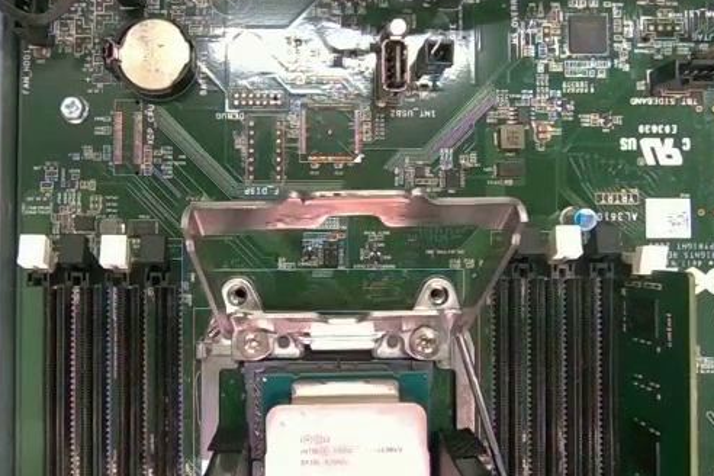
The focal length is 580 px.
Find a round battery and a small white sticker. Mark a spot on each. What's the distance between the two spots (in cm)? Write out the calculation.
Round battery: at (156, 54), depth ≈ 15.9 cm
Small white sticker: at (666, 216), depth ≈ 16.4 cm
Difference in the image plane ≈ 15.2 cm
Depth difference = 16.4 − 15.9 = 0.5 cm
Distance = √(difference in the image plane² + depth difference²) = √(15.2² + 0.5²) = 15.2 cm
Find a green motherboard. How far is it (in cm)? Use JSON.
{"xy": [327, 93], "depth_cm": 16.5}
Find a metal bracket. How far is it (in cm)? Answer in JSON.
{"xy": [353, 209], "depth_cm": 16.3}
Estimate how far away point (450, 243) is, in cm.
16.3
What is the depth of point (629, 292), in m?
0.152
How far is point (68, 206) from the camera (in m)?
0.163
